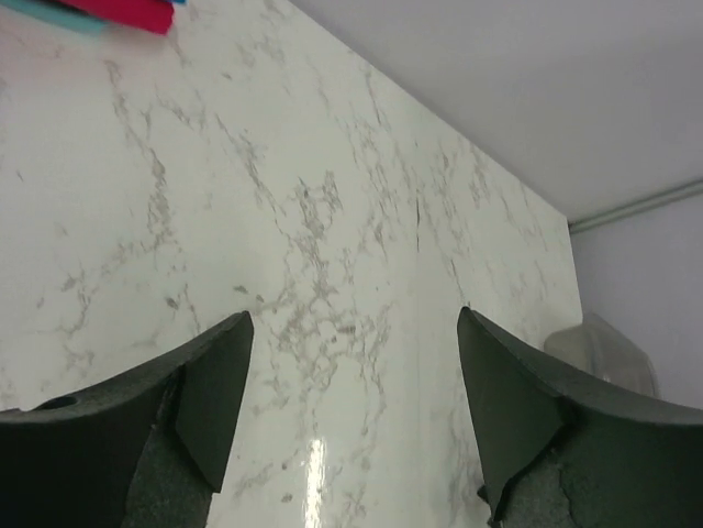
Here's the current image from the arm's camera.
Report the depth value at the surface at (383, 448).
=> Roughly 44.9cm from the viewpoint.
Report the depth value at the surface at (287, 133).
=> Roughly 48.2cm from the viewpoint.
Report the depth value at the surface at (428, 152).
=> Roughly 66.9cm from the viewpoint.
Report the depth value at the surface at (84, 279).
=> Roughly 30.9cm from the viewpoint.
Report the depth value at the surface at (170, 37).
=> Roughly 41.5cm from the viewpoint.
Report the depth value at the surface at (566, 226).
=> Roughly 97.6cm from the viewpoint.
